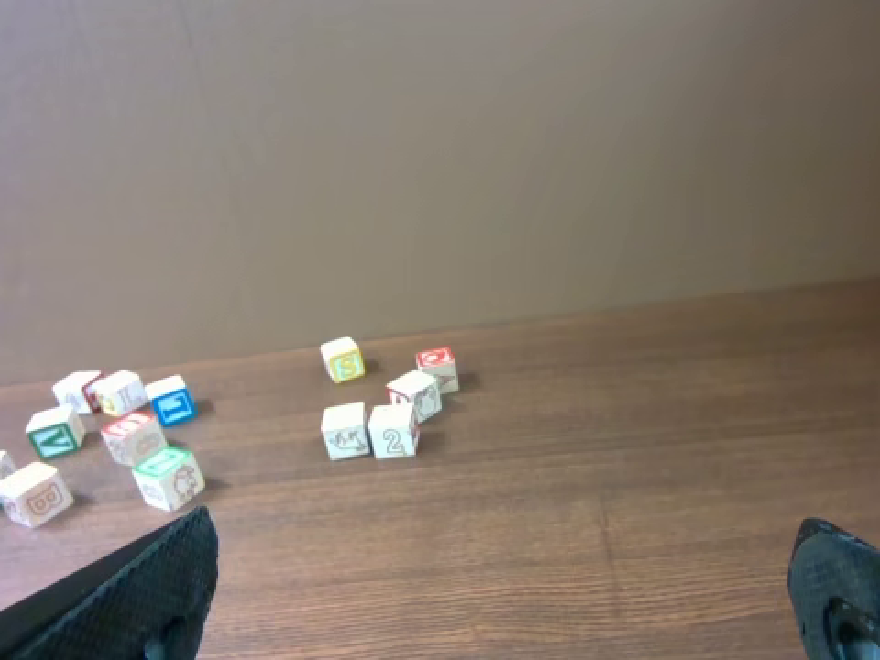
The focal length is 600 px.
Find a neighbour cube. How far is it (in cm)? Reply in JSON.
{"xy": [35, 495], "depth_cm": 41.1}
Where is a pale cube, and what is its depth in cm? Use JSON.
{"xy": [169, 477], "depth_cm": 40.7}
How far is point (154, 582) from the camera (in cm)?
7.8
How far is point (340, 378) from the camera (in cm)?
56.2
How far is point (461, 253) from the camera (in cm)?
61.6
